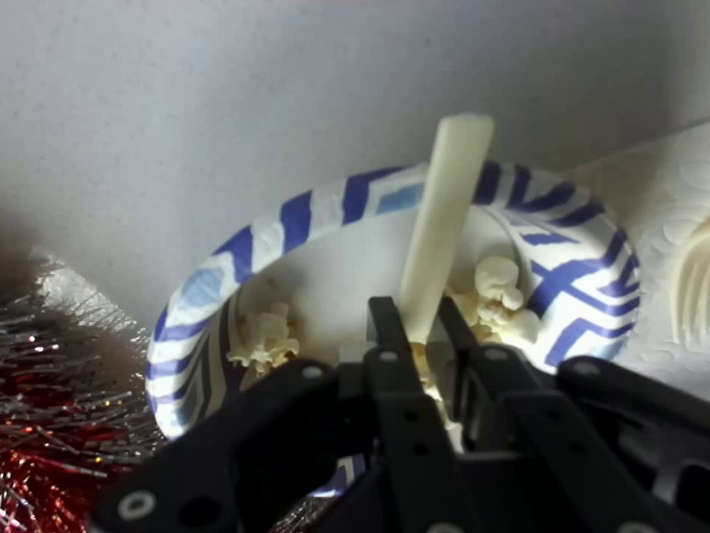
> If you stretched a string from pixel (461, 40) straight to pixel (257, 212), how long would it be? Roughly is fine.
7cm
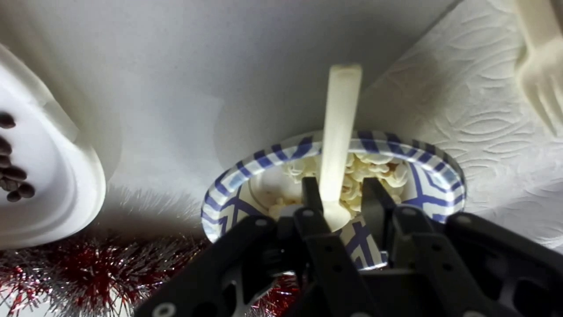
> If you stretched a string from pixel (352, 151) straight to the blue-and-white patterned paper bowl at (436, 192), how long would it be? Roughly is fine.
7cm
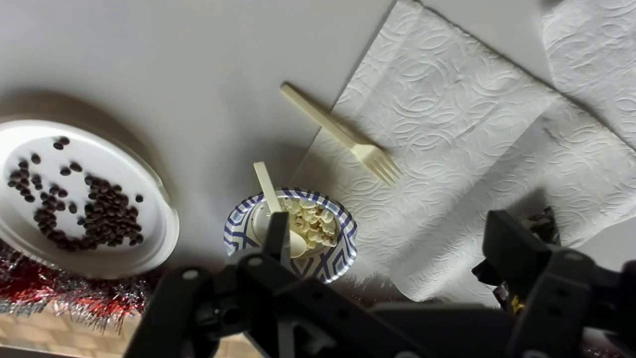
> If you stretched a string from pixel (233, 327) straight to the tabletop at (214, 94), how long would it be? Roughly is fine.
27cm
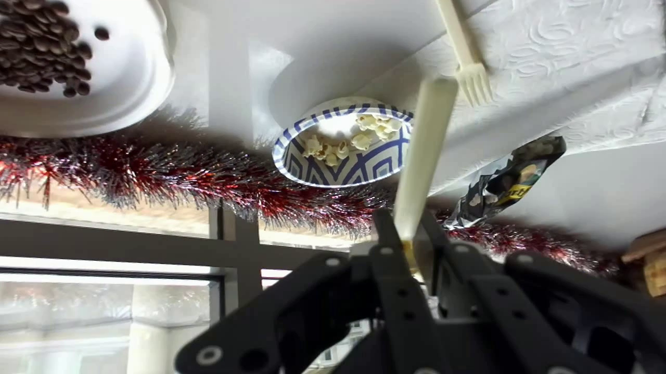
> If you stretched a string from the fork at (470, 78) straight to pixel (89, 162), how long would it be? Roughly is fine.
34cm
